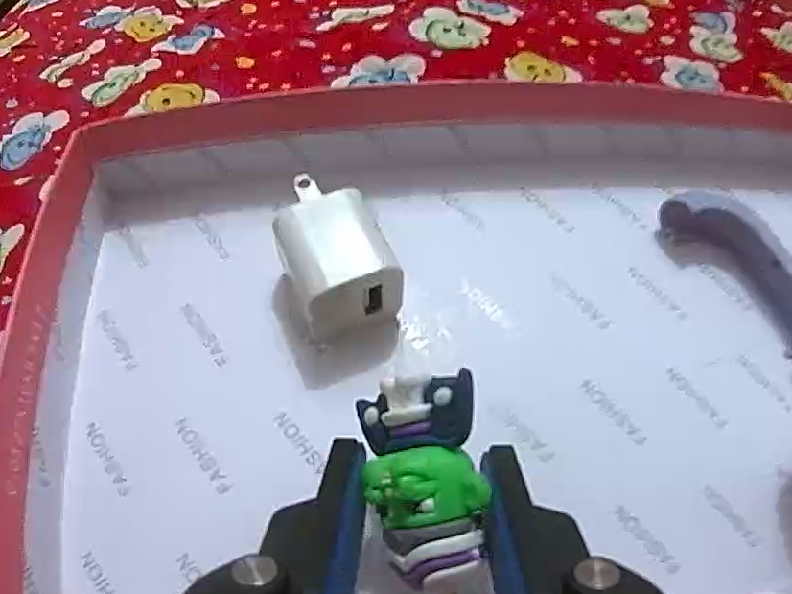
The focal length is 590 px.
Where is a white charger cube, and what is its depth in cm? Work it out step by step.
Location: (337, 257)
Endpoints: (284, 268), (380, 233)
Size in the image = sqrt((380 - 284)^2 + (268 - 233)^2) = 102 px
Real size ≈ 2.6 cm
Depth = focal length * real size / size in the image = 590 * 2.6 / 102 = 15.0 cm
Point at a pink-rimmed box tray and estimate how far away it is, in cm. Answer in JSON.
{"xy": [166, 405], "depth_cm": 14.4}
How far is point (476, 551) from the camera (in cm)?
10.5
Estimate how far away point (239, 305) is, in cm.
16.1
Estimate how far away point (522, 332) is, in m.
0.161
